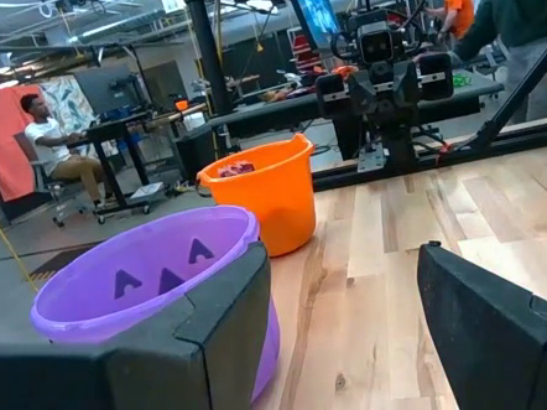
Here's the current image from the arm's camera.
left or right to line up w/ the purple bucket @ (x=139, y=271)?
left
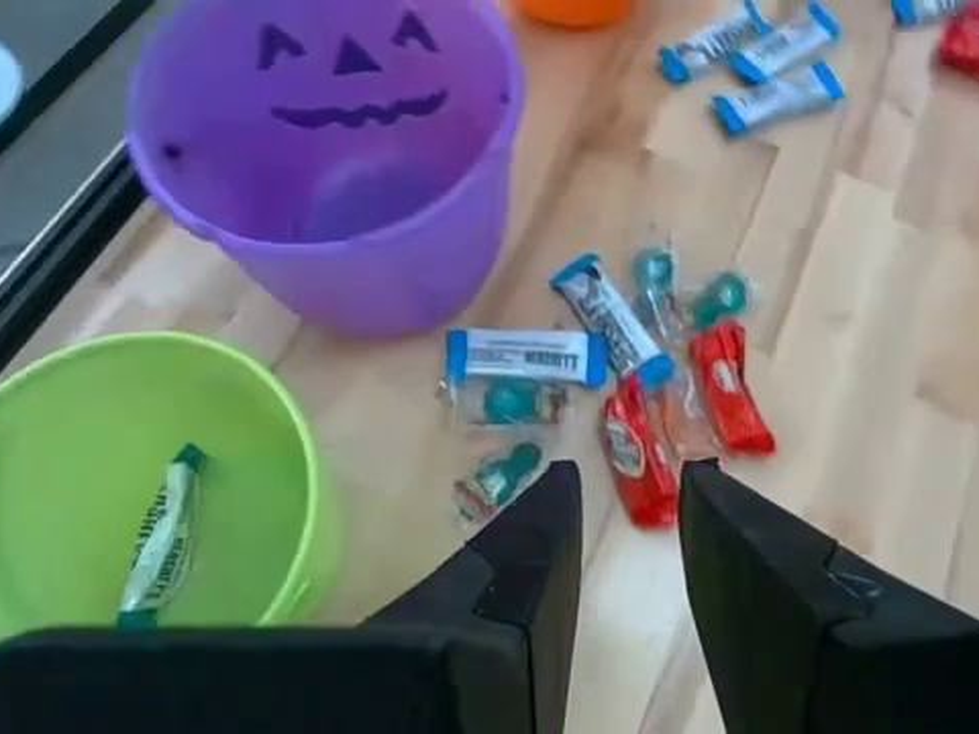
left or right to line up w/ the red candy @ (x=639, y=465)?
right
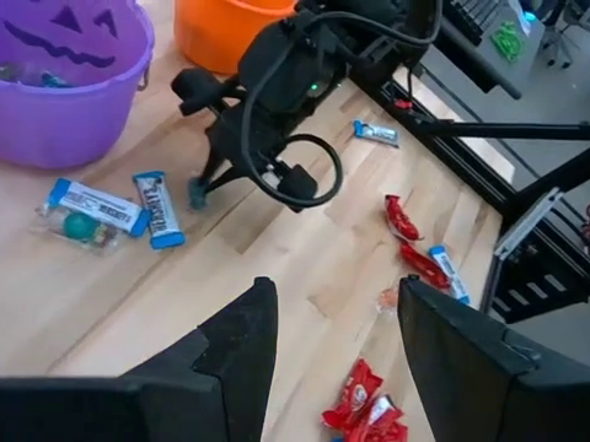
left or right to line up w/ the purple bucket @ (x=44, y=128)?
left
